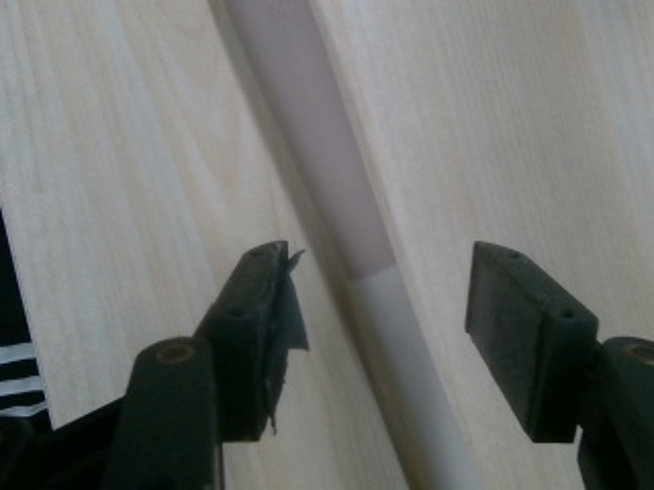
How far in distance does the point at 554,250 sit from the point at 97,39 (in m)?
0.153

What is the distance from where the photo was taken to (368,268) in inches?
5.34

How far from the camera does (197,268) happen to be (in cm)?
13.0

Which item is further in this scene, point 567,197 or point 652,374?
point 567,197

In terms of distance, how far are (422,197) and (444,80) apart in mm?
38

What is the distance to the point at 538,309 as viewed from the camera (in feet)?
0.235

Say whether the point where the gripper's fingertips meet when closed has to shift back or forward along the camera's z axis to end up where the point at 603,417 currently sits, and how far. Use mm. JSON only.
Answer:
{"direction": "back", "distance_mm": 47}

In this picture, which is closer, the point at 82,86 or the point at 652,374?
the point at 652,374

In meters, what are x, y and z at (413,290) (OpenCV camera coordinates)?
(0.027, 0.014, 0.137)

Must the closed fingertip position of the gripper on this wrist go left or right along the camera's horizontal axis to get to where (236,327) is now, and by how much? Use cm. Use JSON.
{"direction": "left", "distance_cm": 2.6}

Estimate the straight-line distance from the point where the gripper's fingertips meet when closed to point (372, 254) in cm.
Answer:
2.4

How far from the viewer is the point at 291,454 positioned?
132 mm

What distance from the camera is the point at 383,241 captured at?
0.136 metres

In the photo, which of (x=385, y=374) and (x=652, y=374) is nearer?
(x=652, y=374)

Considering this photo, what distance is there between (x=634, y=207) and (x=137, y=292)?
0.530 feet

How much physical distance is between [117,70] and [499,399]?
6.01 inches

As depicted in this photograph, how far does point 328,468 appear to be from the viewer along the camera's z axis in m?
0.133

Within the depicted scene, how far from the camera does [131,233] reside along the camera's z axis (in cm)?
12.7

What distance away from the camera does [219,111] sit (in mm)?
131

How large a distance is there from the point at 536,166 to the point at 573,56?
0.131 ft

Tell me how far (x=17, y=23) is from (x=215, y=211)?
0.245 ft

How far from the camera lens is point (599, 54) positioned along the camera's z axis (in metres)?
0.146

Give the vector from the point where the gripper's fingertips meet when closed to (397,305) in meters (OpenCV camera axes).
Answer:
(0.010, 0.010, 0.024)

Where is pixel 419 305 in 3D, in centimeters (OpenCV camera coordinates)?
(2.9, 1.9, 13.7)

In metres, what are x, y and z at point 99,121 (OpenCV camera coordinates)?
(-0.065, -0.035, 0.127)
